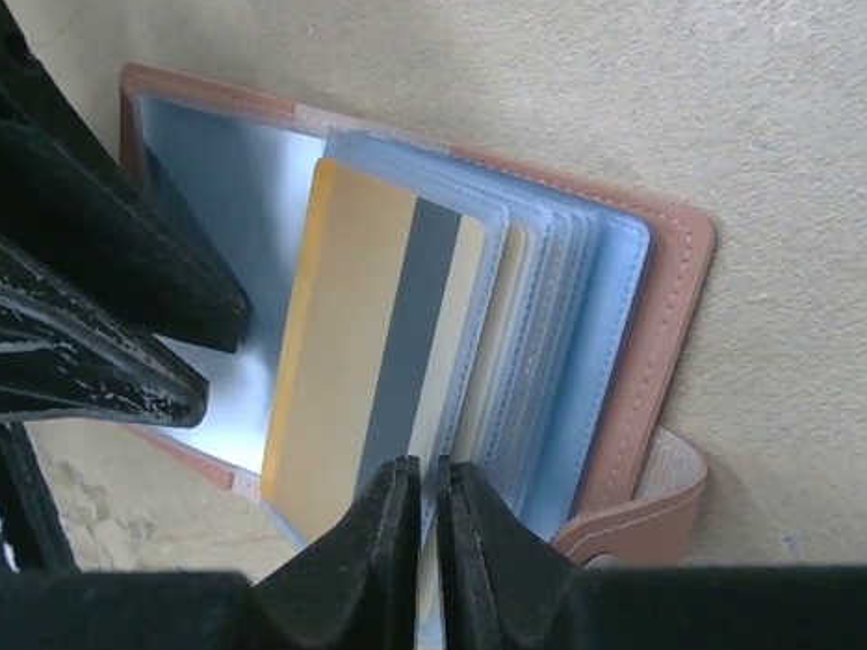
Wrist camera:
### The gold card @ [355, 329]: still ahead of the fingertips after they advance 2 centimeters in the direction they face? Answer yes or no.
yes

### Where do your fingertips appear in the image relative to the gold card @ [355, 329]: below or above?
below

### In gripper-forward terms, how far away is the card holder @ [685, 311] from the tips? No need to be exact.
approx. 1 inch

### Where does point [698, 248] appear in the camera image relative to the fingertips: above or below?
above

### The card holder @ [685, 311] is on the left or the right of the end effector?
right

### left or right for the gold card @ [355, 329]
left

